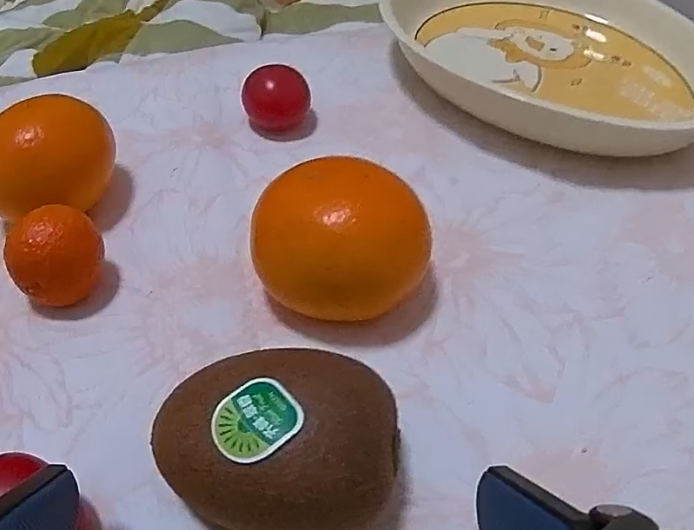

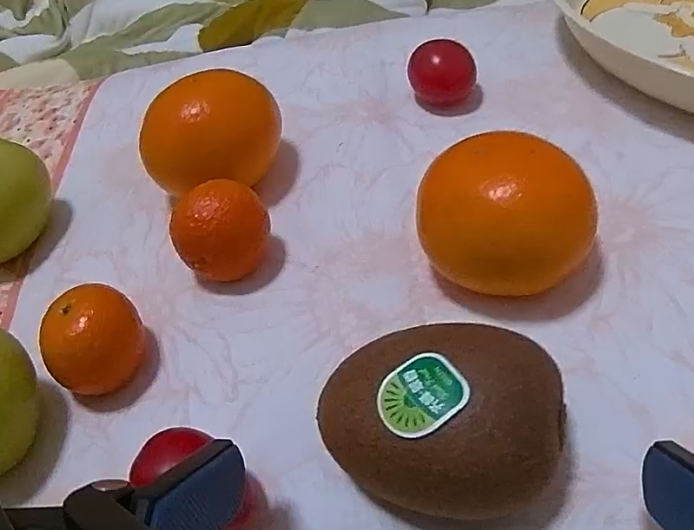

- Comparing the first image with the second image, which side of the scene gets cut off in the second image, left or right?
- right
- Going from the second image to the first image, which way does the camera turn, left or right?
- right
